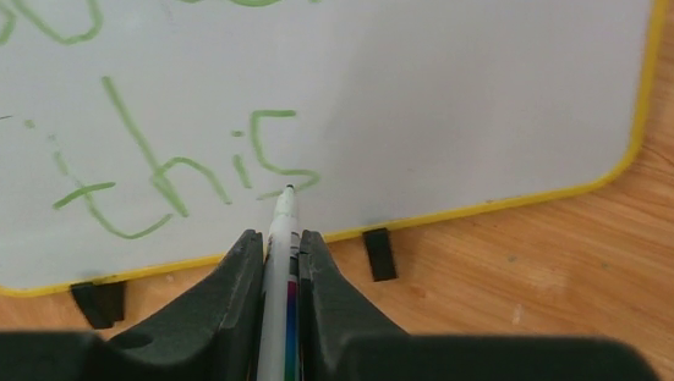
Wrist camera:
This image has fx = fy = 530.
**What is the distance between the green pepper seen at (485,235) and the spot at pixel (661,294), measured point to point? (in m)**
no green pepper in view

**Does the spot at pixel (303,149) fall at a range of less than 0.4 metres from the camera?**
yep

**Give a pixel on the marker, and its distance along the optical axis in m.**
(283,213), 0.159 metres

